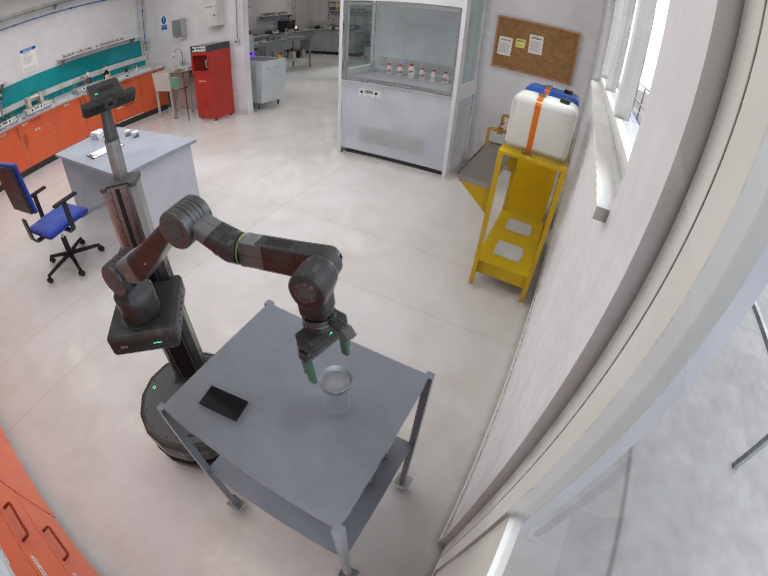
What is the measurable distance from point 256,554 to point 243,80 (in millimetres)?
6182

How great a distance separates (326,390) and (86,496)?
1610 millimetres

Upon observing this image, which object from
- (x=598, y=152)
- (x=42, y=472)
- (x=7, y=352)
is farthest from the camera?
(x=7, y=352)

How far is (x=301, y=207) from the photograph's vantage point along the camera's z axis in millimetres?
3400

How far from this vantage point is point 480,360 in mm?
2196

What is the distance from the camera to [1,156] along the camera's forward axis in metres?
3.610

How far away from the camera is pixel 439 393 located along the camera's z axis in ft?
6.604

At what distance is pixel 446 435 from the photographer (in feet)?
5.975

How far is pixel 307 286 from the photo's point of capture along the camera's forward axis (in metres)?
0.691

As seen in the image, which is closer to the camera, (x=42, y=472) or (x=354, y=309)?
(x=42, y=472)

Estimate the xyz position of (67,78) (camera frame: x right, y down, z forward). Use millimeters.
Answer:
(-5551, -3674, 4556)

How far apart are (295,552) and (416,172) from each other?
3.697 meters

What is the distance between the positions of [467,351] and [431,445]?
661 millimetres

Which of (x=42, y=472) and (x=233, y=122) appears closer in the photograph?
(x=42, y=472)

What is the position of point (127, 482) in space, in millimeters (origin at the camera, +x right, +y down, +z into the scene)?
(-1242, 942, 1445)

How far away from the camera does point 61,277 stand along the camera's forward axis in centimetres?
250.6

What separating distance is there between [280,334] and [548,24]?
13.197 feet

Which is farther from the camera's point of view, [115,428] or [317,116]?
[317,116]

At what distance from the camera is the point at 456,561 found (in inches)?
38.60

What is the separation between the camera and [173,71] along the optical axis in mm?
5222

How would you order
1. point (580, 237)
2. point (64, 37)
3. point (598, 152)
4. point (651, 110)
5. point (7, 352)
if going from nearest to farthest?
point (651, 110)
point (598, 152)
point (580, 237)
point (7, 352)
point (64, 37)

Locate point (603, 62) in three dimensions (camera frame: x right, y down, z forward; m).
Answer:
(1.742, -1.790, 2.403)

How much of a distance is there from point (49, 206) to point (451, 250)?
462.1 cm
